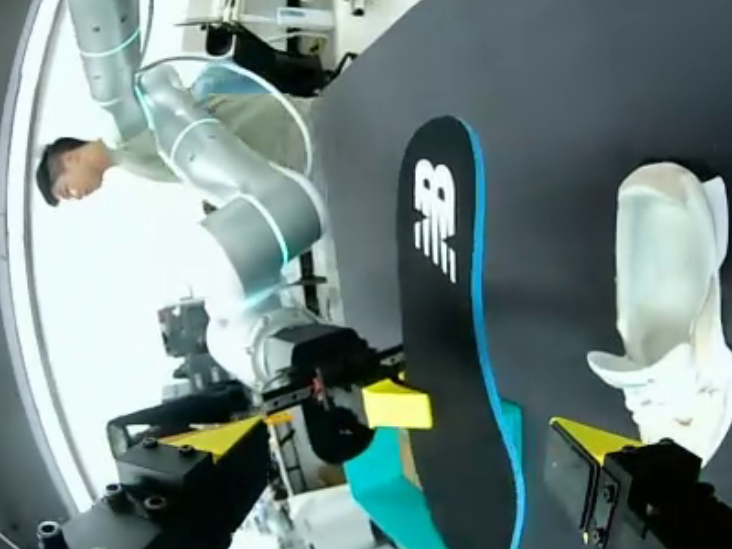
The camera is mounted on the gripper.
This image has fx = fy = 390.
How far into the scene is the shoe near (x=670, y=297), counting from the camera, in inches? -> Close to 9.9 inches.
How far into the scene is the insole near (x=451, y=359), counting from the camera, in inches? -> Close to 7.1 inches.
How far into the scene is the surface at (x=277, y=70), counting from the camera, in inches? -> Close to 78.3 inches.
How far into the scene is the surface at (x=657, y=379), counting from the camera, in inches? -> Close to 6.9 inches.
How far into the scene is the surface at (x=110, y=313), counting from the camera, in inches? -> Close to 100.2 inches.
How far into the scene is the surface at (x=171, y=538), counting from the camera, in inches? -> Close to 2.1 inches.
